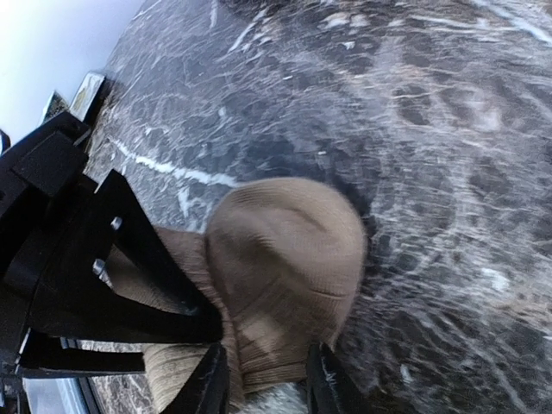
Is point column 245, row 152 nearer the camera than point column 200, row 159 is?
Yes.

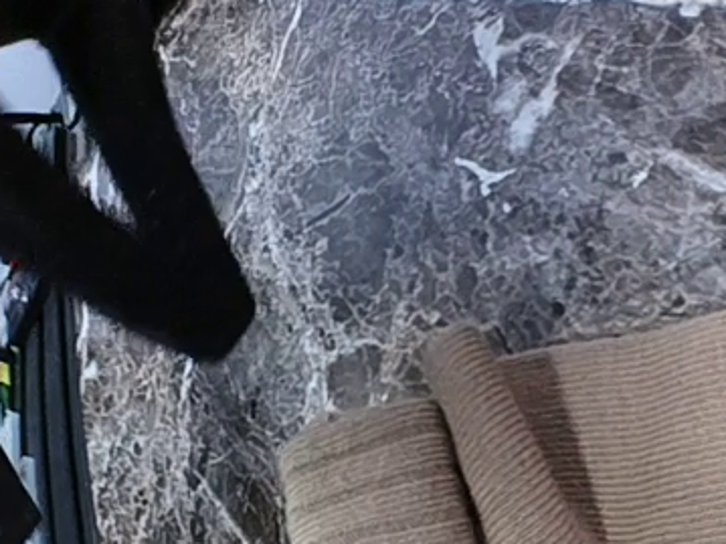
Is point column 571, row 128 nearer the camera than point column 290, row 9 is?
Yes.

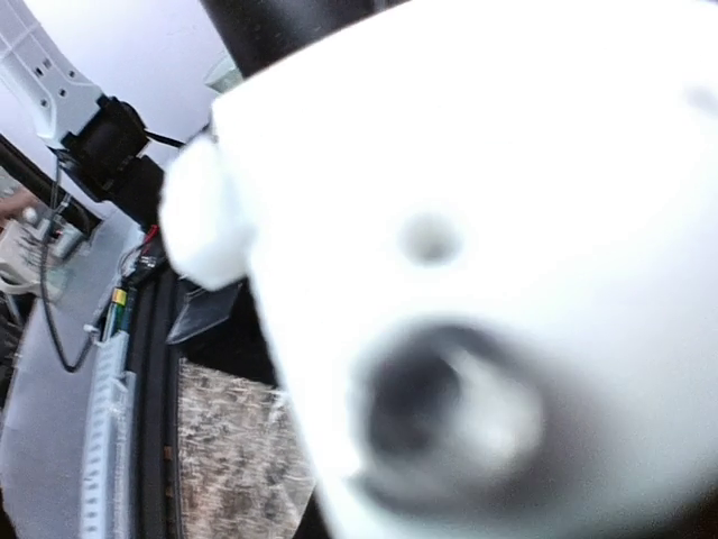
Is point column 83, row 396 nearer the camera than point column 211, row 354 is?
No.

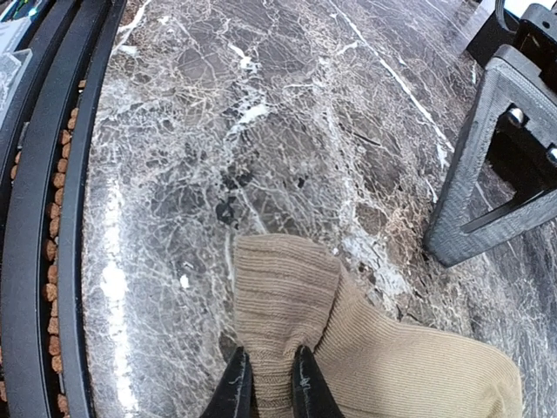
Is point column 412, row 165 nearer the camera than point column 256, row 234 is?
No.

